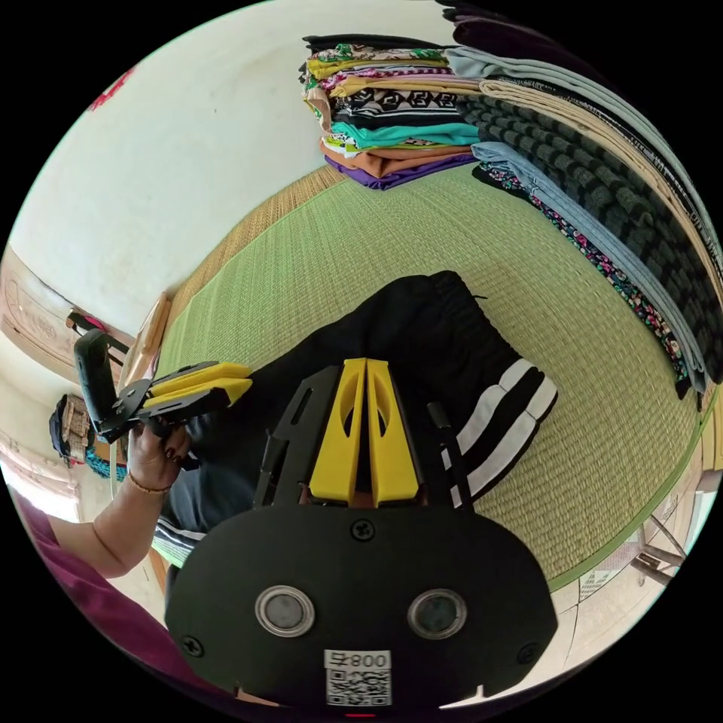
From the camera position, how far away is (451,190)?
1.003ft

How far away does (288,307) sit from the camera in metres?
0.353

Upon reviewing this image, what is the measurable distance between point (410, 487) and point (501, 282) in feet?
0.833

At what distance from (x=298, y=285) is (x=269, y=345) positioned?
12.4 centimetres

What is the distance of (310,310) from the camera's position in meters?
0.326

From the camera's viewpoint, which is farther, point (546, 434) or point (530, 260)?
point (530, 260)

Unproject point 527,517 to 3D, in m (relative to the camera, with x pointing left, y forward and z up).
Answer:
(-0.144, 0.123, -0.134)

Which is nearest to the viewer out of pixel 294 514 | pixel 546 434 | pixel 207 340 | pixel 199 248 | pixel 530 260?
pixel 294 514

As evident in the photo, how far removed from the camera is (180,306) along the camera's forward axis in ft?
2.276

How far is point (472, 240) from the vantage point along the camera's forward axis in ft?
0.812

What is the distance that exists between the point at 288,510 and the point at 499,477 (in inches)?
5.77

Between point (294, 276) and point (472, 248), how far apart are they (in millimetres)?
322

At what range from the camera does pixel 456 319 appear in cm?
17.6

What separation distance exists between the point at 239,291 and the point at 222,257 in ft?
1.151

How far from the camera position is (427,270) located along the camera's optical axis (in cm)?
26.0

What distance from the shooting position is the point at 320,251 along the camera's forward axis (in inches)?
15.04

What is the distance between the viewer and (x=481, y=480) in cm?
12.5

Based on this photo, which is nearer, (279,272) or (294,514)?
(294,514)

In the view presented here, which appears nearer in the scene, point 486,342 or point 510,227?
point 486,342

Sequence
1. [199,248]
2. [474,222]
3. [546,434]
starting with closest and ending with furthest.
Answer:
1. [546,434]
2. [474,222]
3. [199,248]

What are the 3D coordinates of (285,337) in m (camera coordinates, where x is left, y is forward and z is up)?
(0.130, 0.327, 0.046)

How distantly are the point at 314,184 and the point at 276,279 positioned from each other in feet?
1.536

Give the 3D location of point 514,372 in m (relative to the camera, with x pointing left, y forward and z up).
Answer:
(-0.109, 0.131, -0.005)
